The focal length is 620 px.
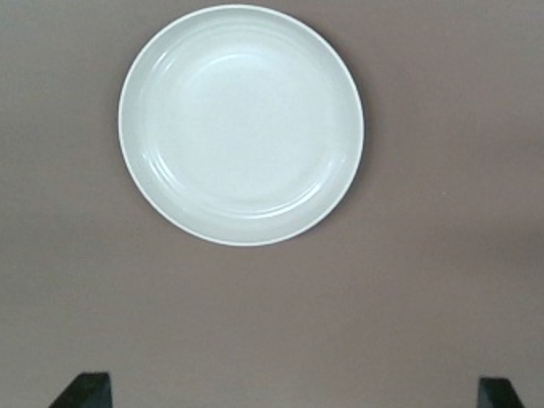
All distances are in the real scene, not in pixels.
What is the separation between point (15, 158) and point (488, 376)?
46.9 centimetres

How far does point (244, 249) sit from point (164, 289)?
85 mm

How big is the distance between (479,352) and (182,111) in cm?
34.3

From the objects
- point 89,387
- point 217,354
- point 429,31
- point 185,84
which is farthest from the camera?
point 217,354

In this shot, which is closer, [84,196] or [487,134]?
[487,134]

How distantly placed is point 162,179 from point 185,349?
16.9 cm

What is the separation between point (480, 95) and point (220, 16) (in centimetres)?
21.9

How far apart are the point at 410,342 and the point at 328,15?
0.30 m

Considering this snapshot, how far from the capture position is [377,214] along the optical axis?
0.54 metres

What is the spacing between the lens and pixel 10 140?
22.01 inches

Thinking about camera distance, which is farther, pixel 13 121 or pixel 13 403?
pixel 13 403

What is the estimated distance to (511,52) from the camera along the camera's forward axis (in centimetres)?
47.9

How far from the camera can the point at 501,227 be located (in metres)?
0.53

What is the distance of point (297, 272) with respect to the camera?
0.56 metres

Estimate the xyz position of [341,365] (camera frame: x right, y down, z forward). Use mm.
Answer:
(66, 150, 587)

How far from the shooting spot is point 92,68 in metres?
0.53

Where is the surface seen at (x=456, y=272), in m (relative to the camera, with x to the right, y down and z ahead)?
(0.164, 0.061, 0.543)

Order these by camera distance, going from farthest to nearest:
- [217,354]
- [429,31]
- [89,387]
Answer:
[217,354]
[429,31]
[89,387]

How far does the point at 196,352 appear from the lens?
602 millimetres

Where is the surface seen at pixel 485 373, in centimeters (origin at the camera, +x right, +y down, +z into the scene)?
(19.9, 15.8, 57.0)

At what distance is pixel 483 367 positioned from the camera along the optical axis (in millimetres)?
568

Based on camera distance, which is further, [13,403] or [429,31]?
[13,403]

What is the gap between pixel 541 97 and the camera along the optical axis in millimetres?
486
